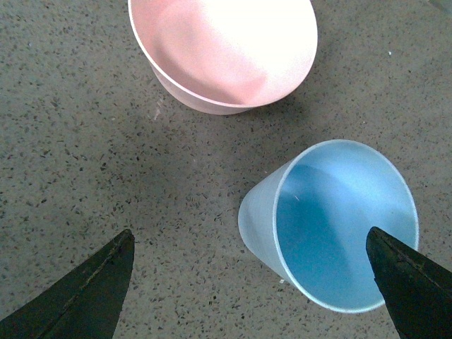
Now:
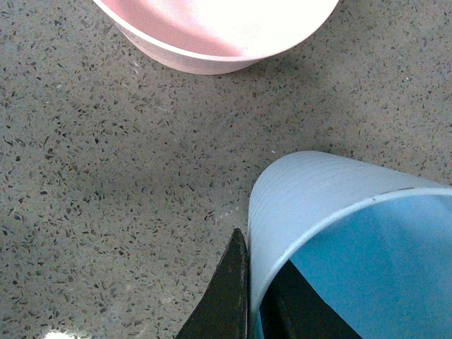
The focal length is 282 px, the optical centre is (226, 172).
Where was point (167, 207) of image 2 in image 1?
[186, 209]
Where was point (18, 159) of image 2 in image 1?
[81, 170]
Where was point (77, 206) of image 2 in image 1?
[121, 206]
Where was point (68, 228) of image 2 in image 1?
[113, 222]
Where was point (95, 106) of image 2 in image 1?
[138, 134]
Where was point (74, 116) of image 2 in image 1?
[123, 140]
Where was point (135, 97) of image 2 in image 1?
[167, 128]
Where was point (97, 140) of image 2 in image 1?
[138, 158]
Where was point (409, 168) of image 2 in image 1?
hidden
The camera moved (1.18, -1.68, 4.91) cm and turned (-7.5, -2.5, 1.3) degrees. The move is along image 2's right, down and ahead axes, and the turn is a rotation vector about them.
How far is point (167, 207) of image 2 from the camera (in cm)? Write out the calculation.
Match in image 1: (186, 209)
Lens distortion: small
Corrected for the turn = (186, 209) rotated by (7.5, 2.5, -1.3) degrees = (199, 173)
Parallax in y = 173 - 207 = -34 px
Pixels from centre = 173 - 172 = 1 px
Depth = (focal length × move down - pixels from centre × move ahead) / parallax = (282 × (-1.68) - 1 × 4.91) / (-34) = (-473.76 - 4.91) / (-34) = -478.67 / (-34) = 14.1 cm
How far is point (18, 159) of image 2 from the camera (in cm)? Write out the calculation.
Match in image 1: (81, 170)
Lens distortion: small
Corrected for the turn = (81, 170) rotated by (7.5, 2.5, -1.3) degrees = (95, 136)
Parallax in x = 95 - 18 = 77 px
Pixels from centre = 95 - 226 = -131 px
Depth = (focal length × move right - pixels from centre × move ahead) / parallax = (282 × 1.18 - (-131) × 4.91) / 77 = (332.76 - (-643.21)) / 77 = 975.97 / 77 = 12.7 cm
